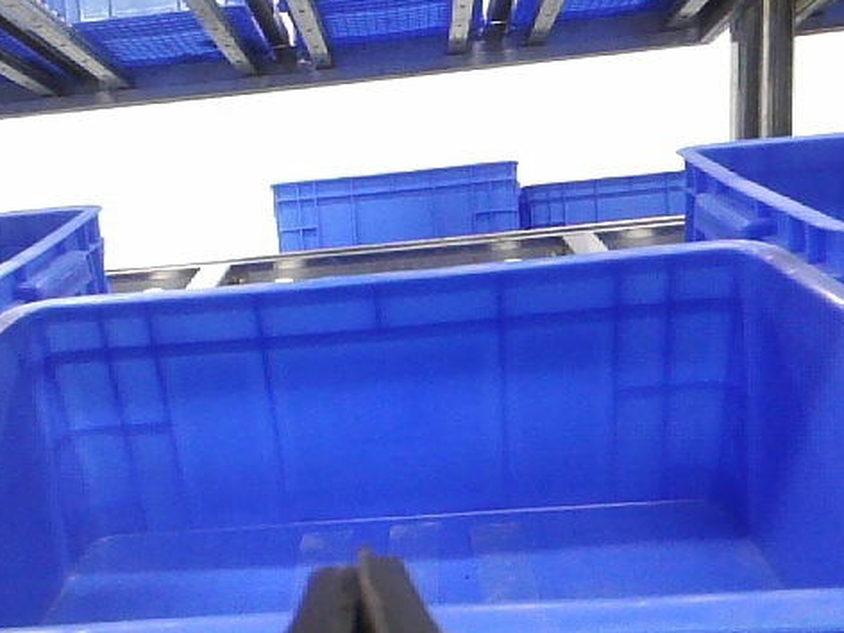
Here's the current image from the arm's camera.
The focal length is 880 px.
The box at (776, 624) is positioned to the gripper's right.
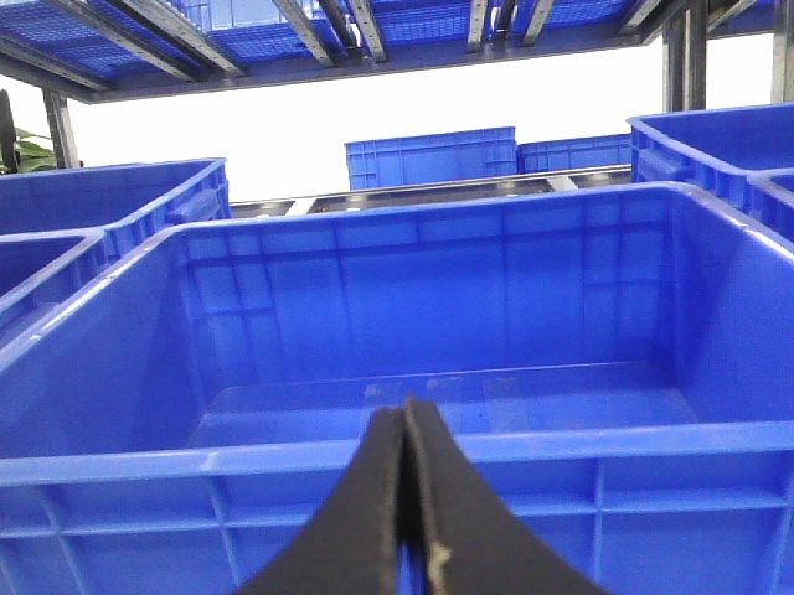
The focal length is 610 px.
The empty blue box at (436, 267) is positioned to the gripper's right.
